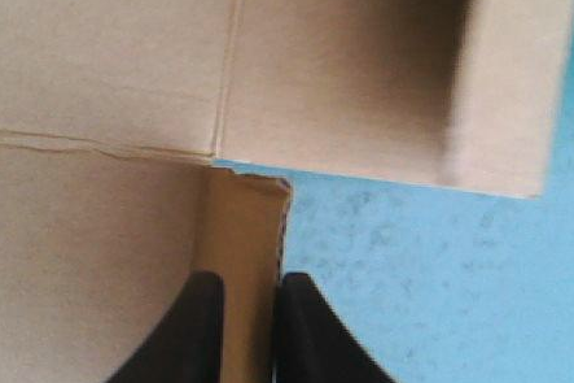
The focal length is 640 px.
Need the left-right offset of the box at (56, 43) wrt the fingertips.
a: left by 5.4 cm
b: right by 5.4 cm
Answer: a
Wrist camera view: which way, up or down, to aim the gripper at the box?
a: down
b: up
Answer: b
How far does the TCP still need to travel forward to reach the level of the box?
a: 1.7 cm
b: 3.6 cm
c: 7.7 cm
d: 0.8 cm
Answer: c
